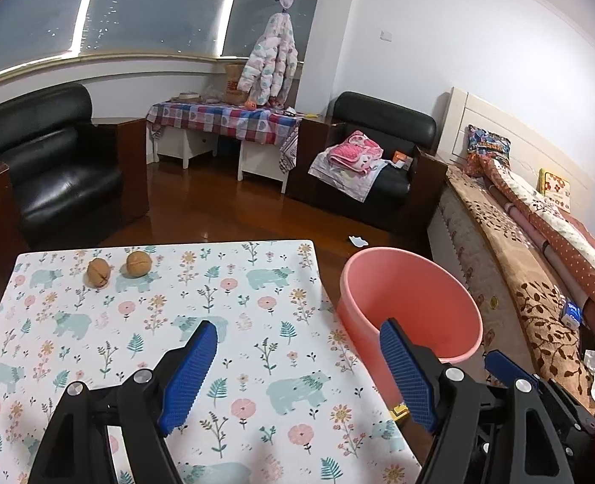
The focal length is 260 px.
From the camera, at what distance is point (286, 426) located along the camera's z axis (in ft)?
0.633

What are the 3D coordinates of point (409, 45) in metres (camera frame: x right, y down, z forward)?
(0.878, -1.581, 1.512)

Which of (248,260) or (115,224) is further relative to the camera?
(115,224)

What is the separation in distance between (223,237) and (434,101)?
73.67 inches

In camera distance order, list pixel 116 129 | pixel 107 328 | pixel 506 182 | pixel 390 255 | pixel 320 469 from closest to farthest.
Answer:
pixel 320 469
pixel 107 328
pixel 390 255
pixel 116 129
pixel 506 182

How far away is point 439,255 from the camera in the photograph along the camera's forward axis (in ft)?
3.713

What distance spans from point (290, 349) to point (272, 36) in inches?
79.15

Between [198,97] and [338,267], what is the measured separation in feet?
6.136

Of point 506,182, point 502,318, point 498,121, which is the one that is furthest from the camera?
point 498,121

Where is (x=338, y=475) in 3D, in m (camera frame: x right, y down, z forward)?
(0.035, 0.198, 0.154)

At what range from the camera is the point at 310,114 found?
1894 millimetres

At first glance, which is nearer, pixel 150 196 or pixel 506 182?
pixel 506 182

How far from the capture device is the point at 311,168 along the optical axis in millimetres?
1516

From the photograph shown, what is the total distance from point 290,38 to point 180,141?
117.5 centimetres

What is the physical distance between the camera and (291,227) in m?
1.452

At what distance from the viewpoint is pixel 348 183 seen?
146.0 cm

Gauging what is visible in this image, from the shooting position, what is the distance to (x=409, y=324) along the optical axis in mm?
440

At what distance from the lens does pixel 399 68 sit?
5.378ft

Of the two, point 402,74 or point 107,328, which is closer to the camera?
point 107,328

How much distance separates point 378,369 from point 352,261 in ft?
0.489

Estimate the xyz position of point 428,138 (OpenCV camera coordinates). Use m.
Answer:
(0.968, -0.780, 1.671)

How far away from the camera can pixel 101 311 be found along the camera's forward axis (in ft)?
0.799

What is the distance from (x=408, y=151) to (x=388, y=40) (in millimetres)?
993
